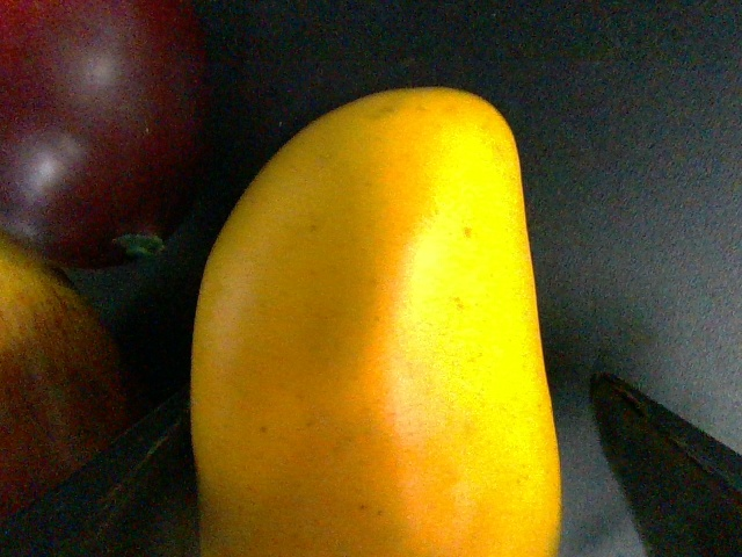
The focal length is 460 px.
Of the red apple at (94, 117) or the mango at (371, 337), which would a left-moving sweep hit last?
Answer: the red apple
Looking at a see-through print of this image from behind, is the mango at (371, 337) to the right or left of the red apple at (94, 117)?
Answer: left
